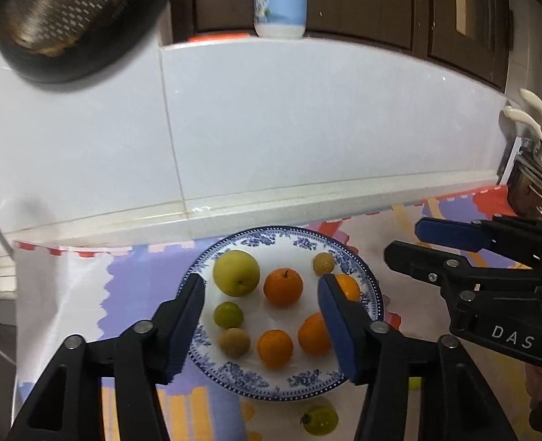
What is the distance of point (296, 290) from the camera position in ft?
0.809

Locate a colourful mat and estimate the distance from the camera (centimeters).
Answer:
(71, 305), 23.4 centimeters

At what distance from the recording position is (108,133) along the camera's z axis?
8.80 inches

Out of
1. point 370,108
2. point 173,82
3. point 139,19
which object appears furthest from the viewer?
point 370,108

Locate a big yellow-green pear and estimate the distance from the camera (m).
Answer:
(236, 273), 0.245 m

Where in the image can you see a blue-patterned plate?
(223, 377)

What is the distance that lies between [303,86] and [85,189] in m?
0.292

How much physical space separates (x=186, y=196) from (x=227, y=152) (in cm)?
7.8

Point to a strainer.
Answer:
[71,5]

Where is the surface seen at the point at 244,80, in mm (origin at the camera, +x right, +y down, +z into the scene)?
(-26, -145, 232)

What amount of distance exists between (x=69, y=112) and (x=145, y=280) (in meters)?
0.220

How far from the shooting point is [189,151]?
267mm

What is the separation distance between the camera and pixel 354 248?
327mm

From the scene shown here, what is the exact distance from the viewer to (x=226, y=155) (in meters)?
0.282

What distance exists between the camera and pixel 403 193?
373mm

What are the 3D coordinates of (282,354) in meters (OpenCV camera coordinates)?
(0.011, 0.113, 0.191)

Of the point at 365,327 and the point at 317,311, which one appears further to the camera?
the point at 317,311

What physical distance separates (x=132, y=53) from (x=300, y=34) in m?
0.182

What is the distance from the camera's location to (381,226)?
35.5 centimetres

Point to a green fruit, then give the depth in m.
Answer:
(320, 420), 0.147 m

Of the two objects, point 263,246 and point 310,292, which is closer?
point 310,292

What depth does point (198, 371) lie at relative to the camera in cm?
19.8
